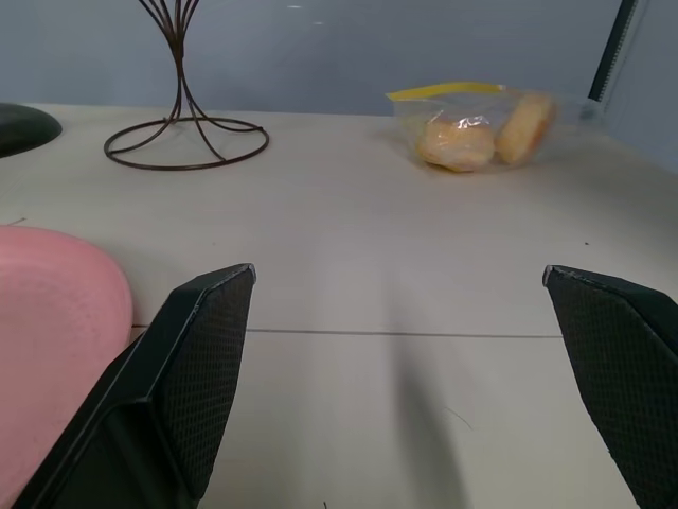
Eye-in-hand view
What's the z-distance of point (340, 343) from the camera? 8.0 in
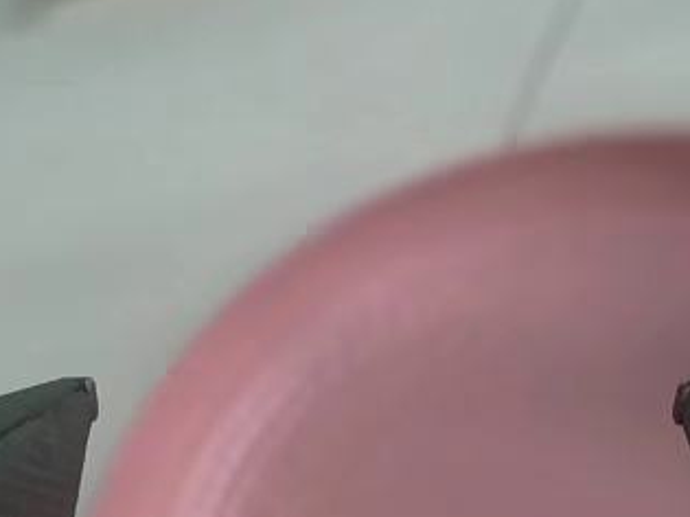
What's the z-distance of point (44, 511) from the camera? 3.3 in
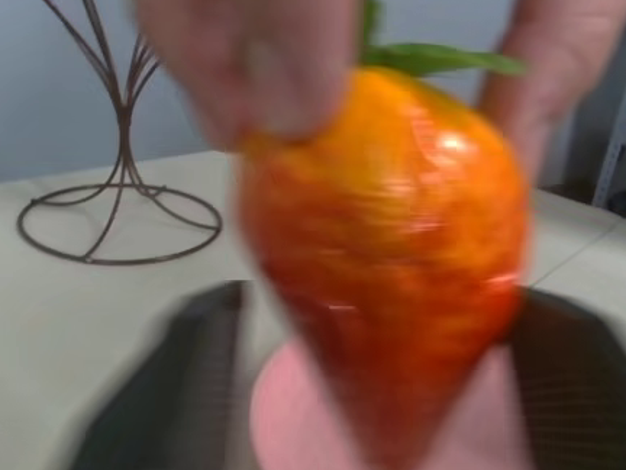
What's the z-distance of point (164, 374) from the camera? 2.9 in
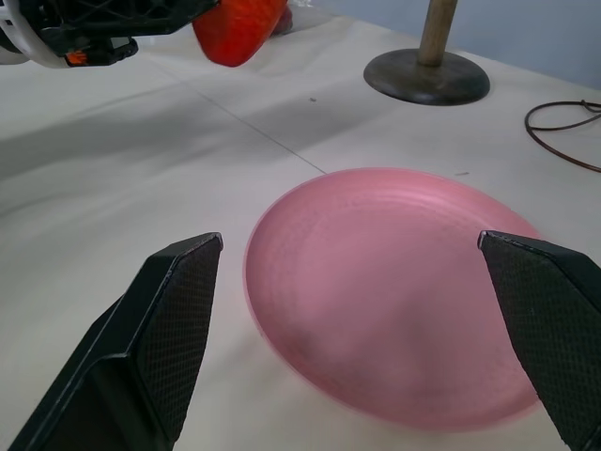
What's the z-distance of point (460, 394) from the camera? 7.2 in
